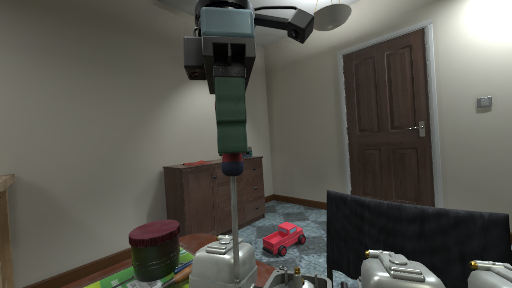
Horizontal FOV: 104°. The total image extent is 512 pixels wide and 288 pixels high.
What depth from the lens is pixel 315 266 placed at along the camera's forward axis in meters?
1.544

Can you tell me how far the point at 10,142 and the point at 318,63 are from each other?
3.051m

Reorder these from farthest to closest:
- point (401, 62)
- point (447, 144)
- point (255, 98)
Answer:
point (255, 98), point (401, 62), point (447, 144)

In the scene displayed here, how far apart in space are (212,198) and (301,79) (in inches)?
80.50

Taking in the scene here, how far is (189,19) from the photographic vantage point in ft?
7.821

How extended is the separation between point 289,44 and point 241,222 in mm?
2581

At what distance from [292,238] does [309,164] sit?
1.271 meters

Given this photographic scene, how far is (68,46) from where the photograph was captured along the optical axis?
159.6cm

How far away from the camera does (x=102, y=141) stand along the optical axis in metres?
1.727

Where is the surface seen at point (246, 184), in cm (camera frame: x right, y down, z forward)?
(-11.2, 47.5, 235.8)

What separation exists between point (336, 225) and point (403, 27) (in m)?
2.368

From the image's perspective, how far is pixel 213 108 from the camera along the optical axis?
257.7 cm

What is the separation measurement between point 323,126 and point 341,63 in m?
0.810

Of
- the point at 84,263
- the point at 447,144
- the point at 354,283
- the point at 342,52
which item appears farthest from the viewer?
the point at 342,52

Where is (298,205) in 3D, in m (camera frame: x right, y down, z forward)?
(0.635, 0.919, 3.003)

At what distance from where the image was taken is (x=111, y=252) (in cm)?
173.9

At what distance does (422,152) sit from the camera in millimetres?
2024

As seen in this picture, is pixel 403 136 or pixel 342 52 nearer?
pixel 403 136

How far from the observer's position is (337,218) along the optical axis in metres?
0.716

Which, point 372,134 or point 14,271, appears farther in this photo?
point 372,134

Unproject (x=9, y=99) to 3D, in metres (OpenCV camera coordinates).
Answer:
(-1.677, -0.303, 1.367)

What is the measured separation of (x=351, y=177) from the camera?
250.4 cm

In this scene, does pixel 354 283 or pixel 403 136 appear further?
pixel 403 136
